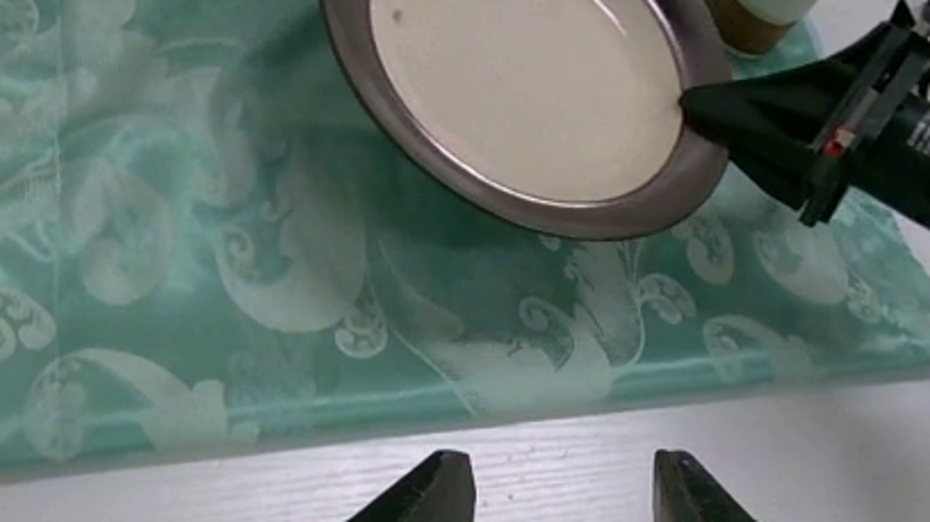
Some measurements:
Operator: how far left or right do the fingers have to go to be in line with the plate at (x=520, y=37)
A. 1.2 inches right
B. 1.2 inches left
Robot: B. 1.2 inches left
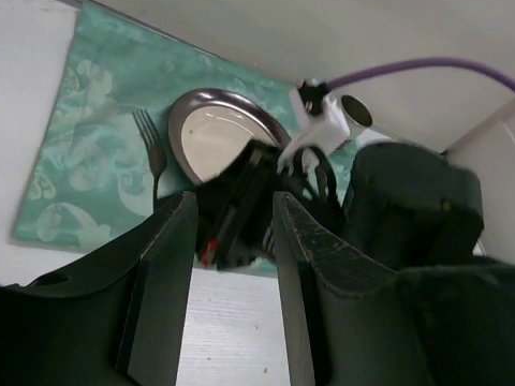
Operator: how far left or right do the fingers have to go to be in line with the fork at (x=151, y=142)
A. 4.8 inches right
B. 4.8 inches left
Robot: B. 4.8 inches left
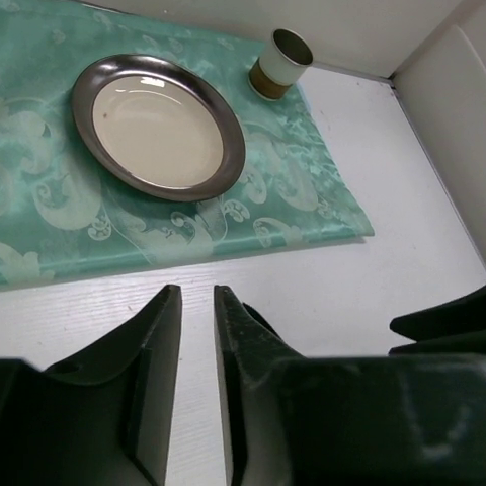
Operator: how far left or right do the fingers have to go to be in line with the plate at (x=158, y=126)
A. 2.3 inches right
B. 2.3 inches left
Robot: B. 2.3 inches left
